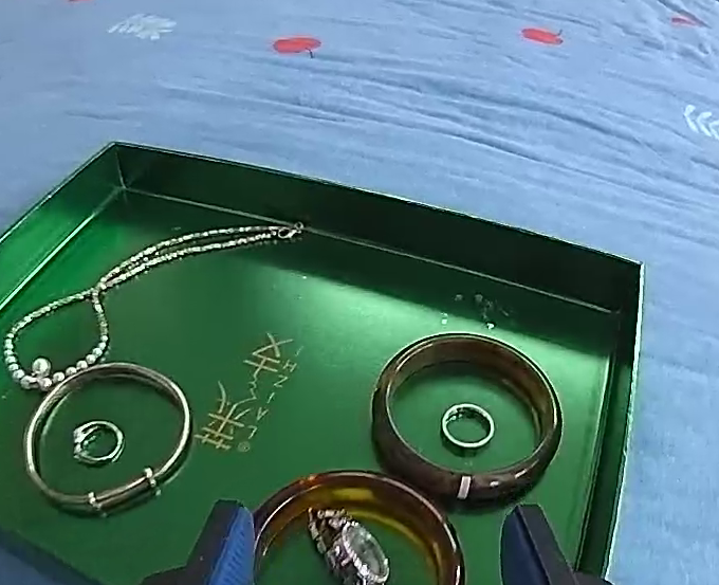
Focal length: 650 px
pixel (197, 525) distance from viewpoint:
21.8 cm
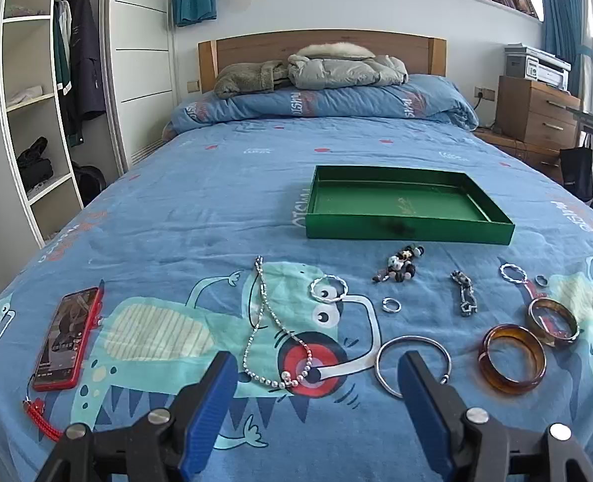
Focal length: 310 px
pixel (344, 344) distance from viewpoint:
26.6 cm
